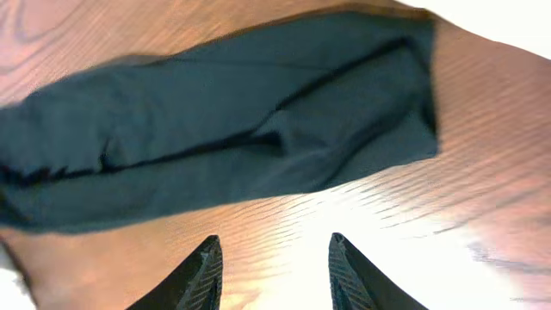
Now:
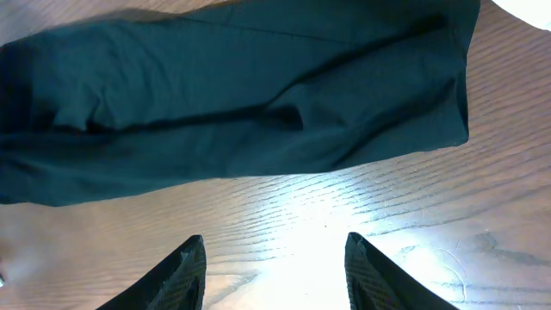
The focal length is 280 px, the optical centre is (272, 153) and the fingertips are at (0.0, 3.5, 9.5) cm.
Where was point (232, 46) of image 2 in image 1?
[219, 80]
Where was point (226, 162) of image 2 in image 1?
[225, 189]
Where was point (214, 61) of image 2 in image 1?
[204, 94]
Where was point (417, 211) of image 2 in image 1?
[406, 223]
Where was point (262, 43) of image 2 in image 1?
[244, 75]
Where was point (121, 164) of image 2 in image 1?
[132, 195]
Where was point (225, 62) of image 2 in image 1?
[214, 94]
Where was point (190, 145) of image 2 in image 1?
[189, 175]
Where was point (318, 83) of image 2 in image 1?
[295, 108]
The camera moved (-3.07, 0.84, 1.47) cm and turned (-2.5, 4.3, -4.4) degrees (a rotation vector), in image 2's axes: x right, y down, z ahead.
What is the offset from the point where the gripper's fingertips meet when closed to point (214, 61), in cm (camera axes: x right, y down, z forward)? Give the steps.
Same point in image 1: (204, 94)
Lens distortion: small
Without the rotation = (204, 94) rotated by (2.5, -4.3, 4.4) degrees = (186, 74)
Disparity in x = 186 - 214 = -28 px
Pixels from centre = 186 - 272 = -86 px
Depth = (focal length * move right - pixels from centre * move ahead) / disparity = (280 * (-3.07) - (-86) * 1.47) / (-28) = (-859.6 - (-126.42)) / (-28) = -733.18 / (-28) = 26.2 cm
Right of the camera = (x - centre x) * depth / focal length = (214 - 272) * 26.2 / 280 = -5.4 cm
Down from the camera = (y - centre y) * depth / focal length = (61 - 153) * 26.2 / 280 = -8.6 cm
Offset = (right, down, depth) - fingertips = (-5.4, -8.6, 26.2) - (0.0, 3.5, 9.5) = (-5.4, -12.1, 16.7) cm
Is that point where the fingertips would close? no
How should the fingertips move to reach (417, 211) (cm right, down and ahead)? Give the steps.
Same point in image 1: (406, 223)
Lens distortion: small
Without the rotation = (406, 223) rotated by (2.5, -4.3, 4.4) degrees = (375, 217)
Disparity in x = 375 - 417 = -42 px
Pixels from centre = 375 - 272 = 103 px
Depth = (focal length * move right - pixels from centre * move ahead) / disparity = (280 * (-3.07) - 103 * 1.47) / (-42) = (-859.6 - 151.41) / (-42) = -1011.01 / (-42) = 24.1 cm
Right of the camera = (x - centre x) * depth / focal length = (417 - 272) * 24.1 / 280 = 12.5 cm
Down from the camera = (y - centre y) * depth / focal length = (211 - 153) * 24.1 / 280 = 5.0 cm
Offset = (right, down, depth) - fingertips = (12.5, 5.0, 24.1) - (0.0, 3.5, 9.5) = (12.5, 1.5, 14.6) cm
Is that point where the fingertips would close? no
